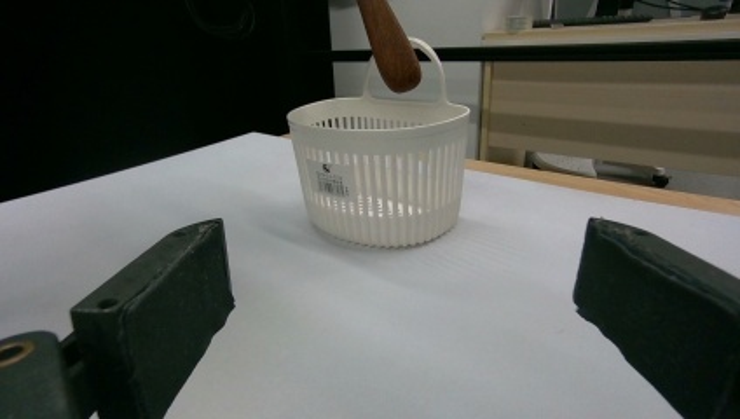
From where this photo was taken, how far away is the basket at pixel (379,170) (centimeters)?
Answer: 27.8 centimeters.
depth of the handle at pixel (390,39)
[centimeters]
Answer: 26.5 centimeters.
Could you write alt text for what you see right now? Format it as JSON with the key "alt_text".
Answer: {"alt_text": "A white plastic basket on a white tabletop between two dark gripper fingers, with the rounded end of a brown wooden object hanging above it."}
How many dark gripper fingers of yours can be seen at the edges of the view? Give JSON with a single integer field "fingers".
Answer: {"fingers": 2}
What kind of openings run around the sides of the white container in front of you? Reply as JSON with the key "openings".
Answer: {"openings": "narrow vertical slots"}
